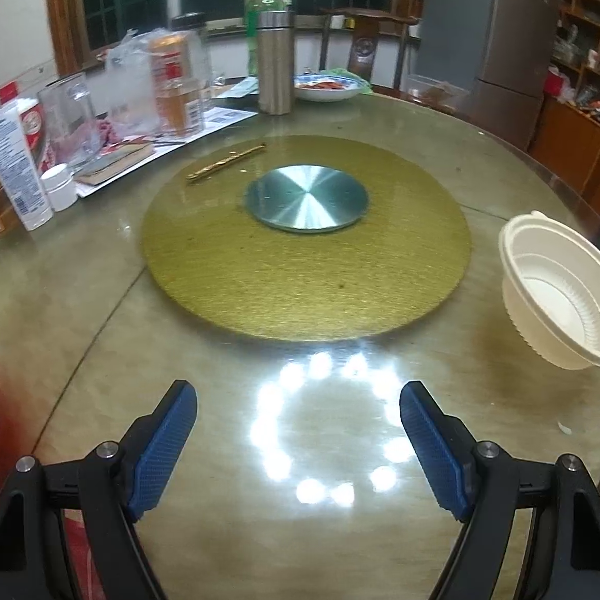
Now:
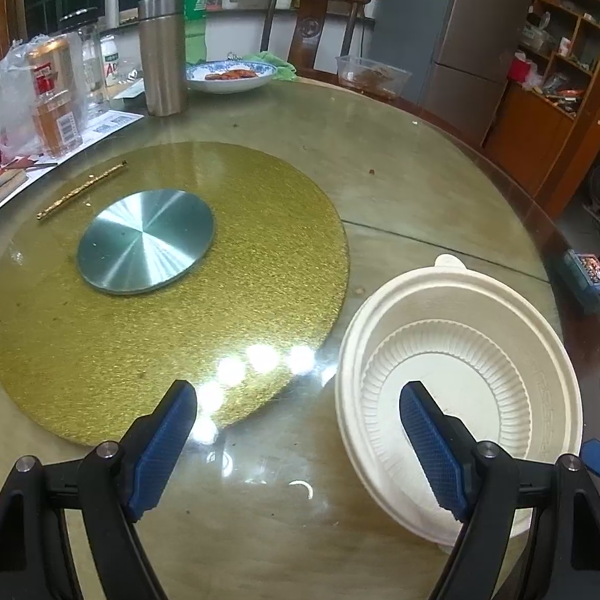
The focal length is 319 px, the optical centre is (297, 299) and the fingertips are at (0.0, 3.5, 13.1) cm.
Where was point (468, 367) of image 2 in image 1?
[561, 294]
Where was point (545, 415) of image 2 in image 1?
out of view
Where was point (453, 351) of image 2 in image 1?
[549, 282]
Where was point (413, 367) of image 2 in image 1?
[527, 288]
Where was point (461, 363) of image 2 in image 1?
[556, 290]
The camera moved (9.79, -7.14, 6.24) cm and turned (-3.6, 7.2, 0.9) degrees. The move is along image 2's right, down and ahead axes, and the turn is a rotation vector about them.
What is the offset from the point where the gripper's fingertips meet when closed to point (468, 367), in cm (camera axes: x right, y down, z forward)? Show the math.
Same point in image 1: (561, 294)
Lens distortion: too large to triangulate
Depth by eye ≈ 18.5 cm
Right of the camera ≈ 11.2 cm
Down from the camera ≈ 4.4 cm
Offset = (right, down, depth) − fingertips = (11.2, 4.4, 18.5) − (0.0, 3.5, 13.1) = (11.2, 0.9, 5.4) cm
Between the fingers? no
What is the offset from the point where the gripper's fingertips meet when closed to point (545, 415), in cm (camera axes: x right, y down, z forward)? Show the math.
Same point in image 1: out of view, so can't triangulate
Depth by eye ≈ 14.0 cm
Right of the camera ≈ 15.0 cm
Down from the camera ≈ 7.0 cm
Offset = (right, down, depth) − fingertips = (15.0, 7.0, 14.0) − (0.0, 3.5, 13.1) = (15.0, 3.5, 0.9) cm
Between the fingers? no
